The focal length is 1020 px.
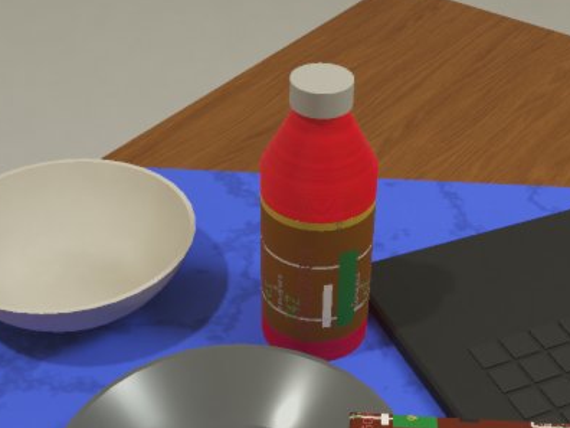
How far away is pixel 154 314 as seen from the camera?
0.572 metres

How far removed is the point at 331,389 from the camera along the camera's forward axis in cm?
49.8

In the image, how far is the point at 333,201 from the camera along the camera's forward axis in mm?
480

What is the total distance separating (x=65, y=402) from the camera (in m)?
0.517

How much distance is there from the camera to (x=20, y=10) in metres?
2.298

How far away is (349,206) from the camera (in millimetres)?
486

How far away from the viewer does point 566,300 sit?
0.565m

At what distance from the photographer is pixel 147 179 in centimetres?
61.1
